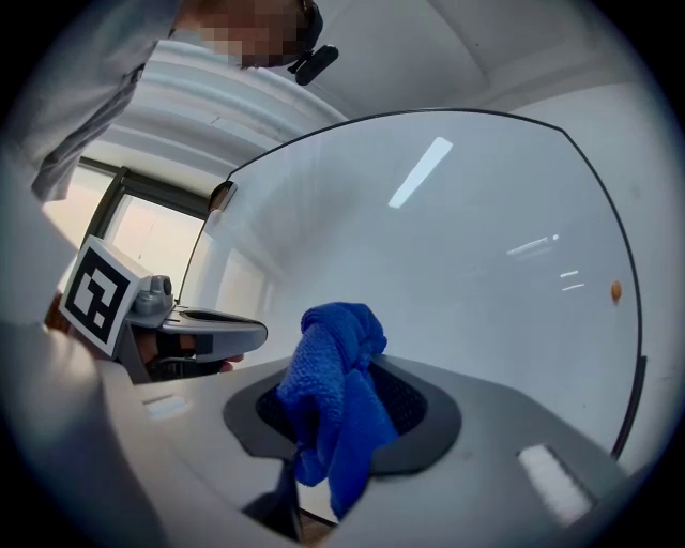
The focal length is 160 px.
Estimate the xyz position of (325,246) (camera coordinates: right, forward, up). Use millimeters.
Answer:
(-30, 249, 40)

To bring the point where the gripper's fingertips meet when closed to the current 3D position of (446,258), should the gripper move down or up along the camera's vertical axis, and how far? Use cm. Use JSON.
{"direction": "up", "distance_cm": 7.0}

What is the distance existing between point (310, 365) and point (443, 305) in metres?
0.165

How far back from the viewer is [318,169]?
323mm

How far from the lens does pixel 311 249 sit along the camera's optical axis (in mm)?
256

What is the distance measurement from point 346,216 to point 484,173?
9.61 inches

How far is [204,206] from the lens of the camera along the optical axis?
86.7cm

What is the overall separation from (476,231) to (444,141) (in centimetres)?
21.2

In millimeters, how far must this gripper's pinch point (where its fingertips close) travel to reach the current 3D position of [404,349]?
101

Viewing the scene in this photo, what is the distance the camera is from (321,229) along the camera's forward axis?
262 mm

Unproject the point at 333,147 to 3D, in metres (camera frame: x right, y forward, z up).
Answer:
(-0.028, 0.336, 0.305)

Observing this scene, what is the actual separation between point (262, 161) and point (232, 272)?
416mm

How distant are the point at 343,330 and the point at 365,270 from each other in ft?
0.454

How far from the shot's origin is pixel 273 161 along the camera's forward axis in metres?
0.429

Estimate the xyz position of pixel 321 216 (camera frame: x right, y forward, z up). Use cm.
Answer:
(-4.1, 27.2, 9.7)

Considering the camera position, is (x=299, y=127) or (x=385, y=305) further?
(x=299, y=127)

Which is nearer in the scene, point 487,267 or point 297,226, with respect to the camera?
point 487,267

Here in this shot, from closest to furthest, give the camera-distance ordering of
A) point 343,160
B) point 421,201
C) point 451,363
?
point 451,363
point 421,201
point 343,160

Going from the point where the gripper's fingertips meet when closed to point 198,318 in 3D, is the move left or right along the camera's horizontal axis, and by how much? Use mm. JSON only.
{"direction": "left", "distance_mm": 156}

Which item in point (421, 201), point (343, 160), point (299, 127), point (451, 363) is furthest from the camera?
point (299, 127)

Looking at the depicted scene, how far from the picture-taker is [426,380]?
66 mm

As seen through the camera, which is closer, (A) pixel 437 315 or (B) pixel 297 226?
(A) pixel 437 315

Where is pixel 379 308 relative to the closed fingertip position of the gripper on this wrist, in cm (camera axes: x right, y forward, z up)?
(4.9, 8.6, 0.9)

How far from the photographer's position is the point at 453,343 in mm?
151

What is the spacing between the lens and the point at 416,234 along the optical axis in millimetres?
204

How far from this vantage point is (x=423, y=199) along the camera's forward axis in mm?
215

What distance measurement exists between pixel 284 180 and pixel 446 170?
356 mm
